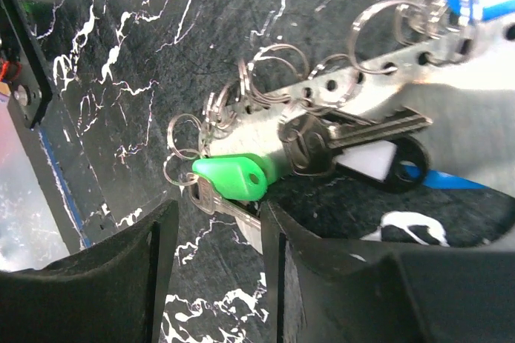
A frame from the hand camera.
[request] Determine how far the end effector tips are from the green tag at (233, 172).
[reply] 1.7 cm.
